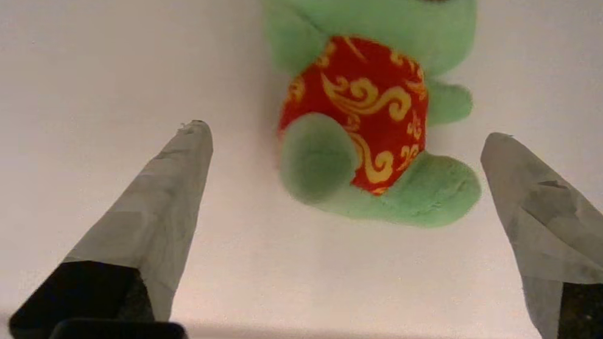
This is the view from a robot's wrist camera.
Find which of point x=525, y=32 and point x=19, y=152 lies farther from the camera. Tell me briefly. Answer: For point x=525, y=32 versus point x=19, y=152, the deeper object is point x=525, y=32.
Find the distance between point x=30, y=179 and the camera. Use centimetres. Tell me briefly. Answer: Point x=30, y=179 has a depth from the camera of 21.3 cm.
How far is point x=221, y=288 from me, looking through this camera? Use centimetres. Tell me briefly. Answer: Point x=221, y=288 is at a depth of 22.0 cm.
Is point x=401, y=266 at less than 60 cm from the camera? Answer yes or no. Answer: yes
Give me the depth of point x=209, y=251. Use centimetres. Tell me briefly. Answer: From the viewpoint of this photo, point x=209, y=251 is 22.1 cm away.
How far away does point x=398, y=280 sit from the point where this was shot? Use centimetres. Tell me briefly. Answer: The distance from the camera to point x=398, y=280 is 23.5 cm.
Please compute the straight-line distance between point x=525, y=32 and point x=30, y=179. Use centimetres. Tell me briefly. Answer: The estimated distance from point x=30, y=179 to point x=525, y=32 is 33.0 cm.
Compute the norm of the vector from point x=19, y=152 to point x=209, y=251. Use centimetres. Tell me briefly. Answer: From point x=19, y=152 to point x=209, y=251 it is 11.5 cm.
